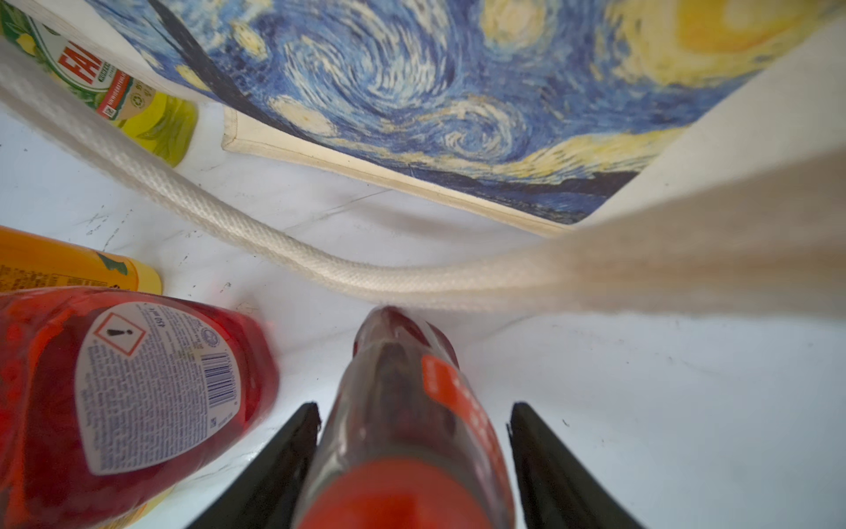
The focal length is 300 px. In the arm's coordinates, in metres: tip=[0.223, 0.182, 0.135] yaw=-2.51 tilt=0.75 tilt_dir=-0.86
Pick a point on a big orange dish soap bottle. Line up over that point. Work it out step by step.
Big orange dish soap bottle: at (139, 379)
Going straight down, the gripper lands at: (415, 422)
Gap right in the picture ≈ -0.121 m
Gap up in the picture ≈ 0.007 m
Picture right, in the arm's axes = (cos(yaw), sin(yaw)) = (cos(-2.51), sin(-2.51)) = (-0.807, -0.590)
Picture up, in the arm's axes = (-sin(yaw), cos(yaw)) = (0.590, -0.807)
Move = gap right × picture right + gap up × picture up = -0.121 × (-0.807, -0.590) + 0.007 × (0.590, -0.807) = (0.102, 0.066) m
Goal = tip + move = (0.223, 0.182) + (0.102, 0.066) = (0.325, 0.248) m
Length of the move = √(0.102² + 0.066²) = 0.121 m
Lined up to begin with (within 0.02 m)? 0.121 ≥ 0.02, so no
